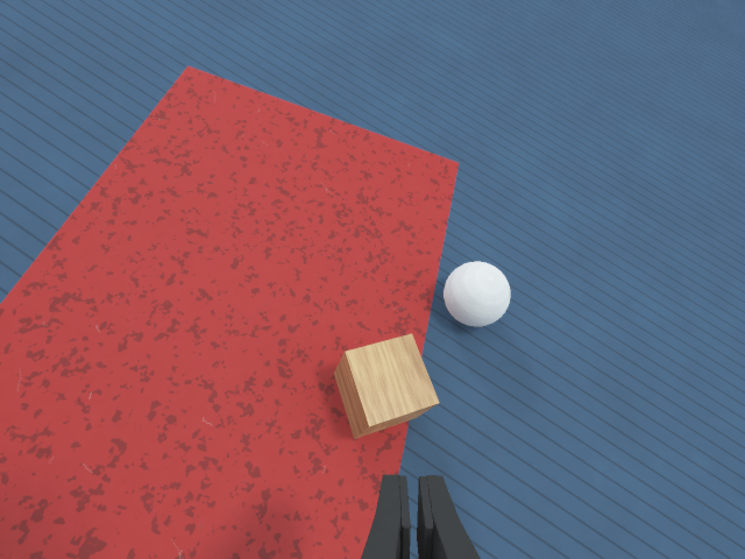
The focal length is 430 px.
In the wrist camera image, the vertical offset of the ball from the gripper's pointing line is 0.030 meters up.
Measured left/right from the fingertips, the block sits 0.008 meters to the left.
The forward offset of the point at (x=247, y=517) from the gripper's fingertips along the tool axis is 0.069 meters.
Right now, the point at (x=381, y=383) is 0.092 meters from the gripper tips.
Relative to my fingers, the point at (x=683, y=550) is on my right.
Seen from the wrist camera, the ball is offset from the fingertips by 0.048 meters to the right.
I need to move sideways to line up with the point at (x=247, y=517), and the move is 0.076 meters to the left.
